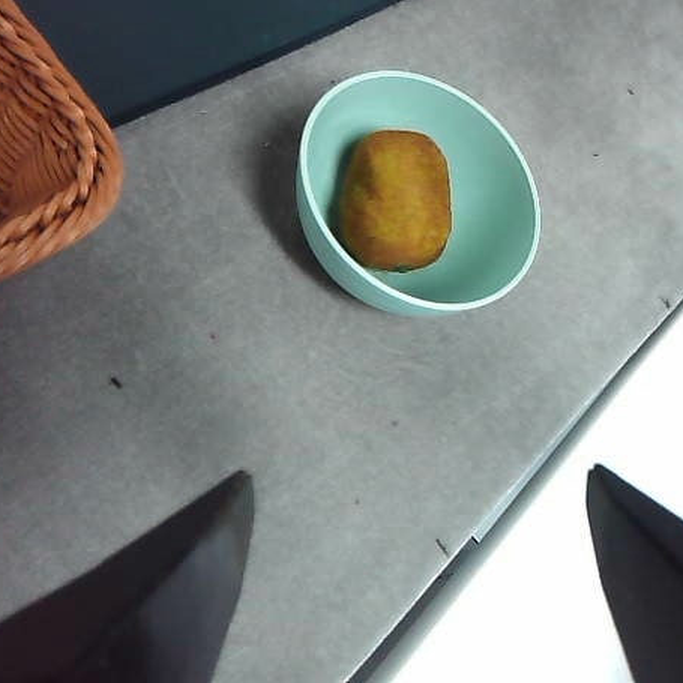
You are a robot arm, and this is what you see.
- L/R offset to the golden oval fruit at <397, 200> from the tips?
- For the golden oval fruit at <397, 200>: 0.013 meters left.
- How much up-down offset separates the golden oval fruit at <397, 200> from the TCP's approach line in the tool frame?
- Should be 0.015 meters up.
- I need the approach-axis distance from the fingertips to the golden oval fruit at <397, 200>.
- The golden oval fruit at <397, 200> is 0.208 meters ahead.
